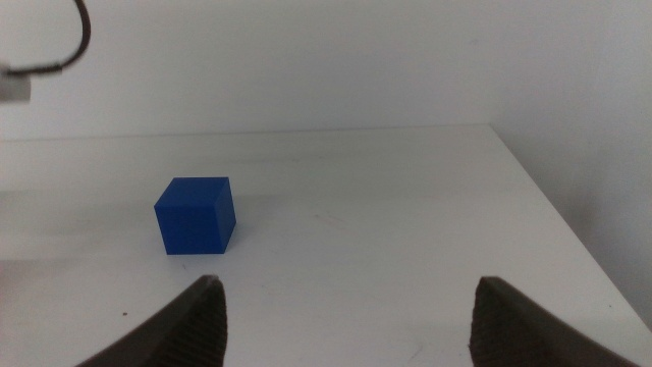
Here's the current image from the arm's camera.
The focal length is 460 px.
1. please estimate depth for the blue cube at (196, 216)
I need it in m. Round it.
0.39m.
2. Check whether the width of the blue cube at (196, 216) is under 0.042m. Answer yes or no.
No.
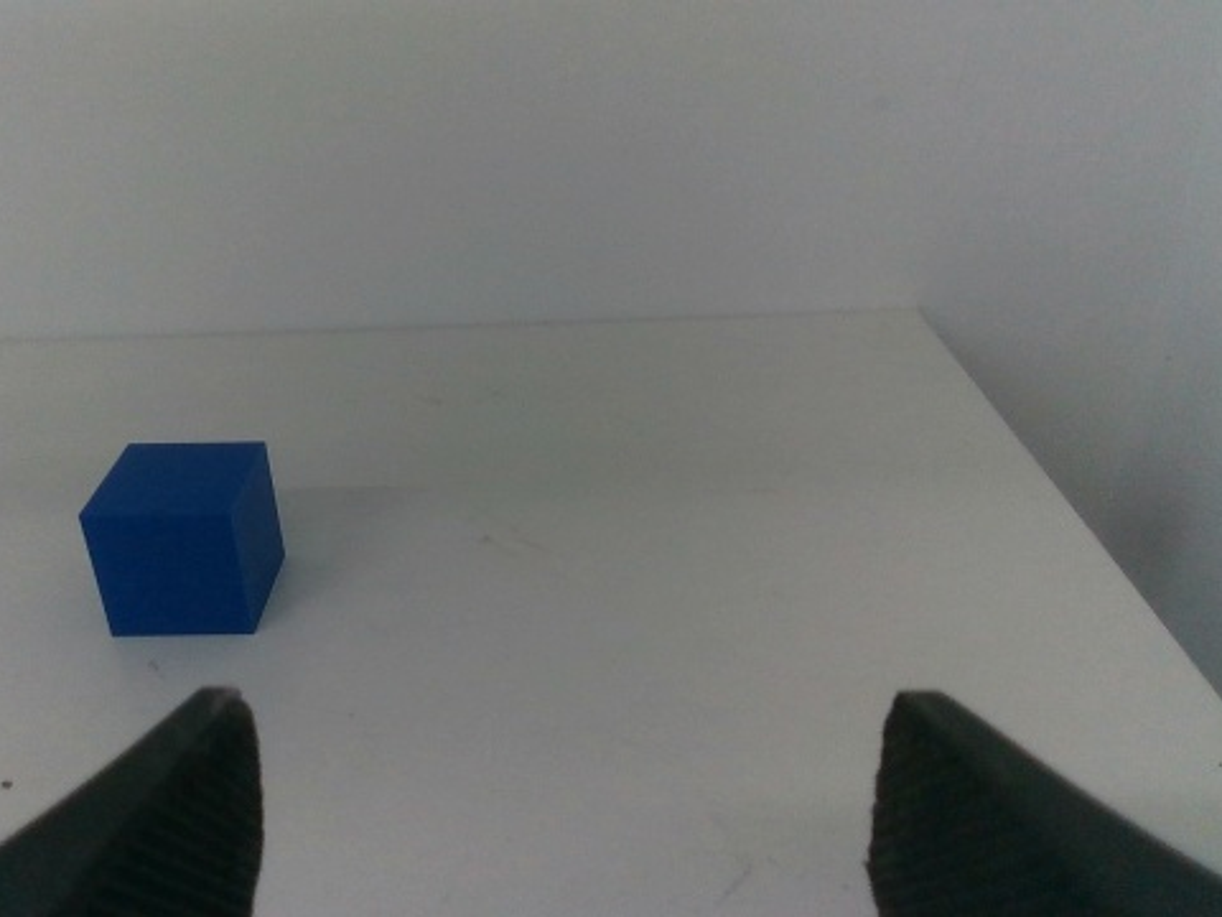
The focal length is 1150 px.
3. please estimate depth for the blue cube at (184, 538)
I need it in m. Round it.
0.39m.
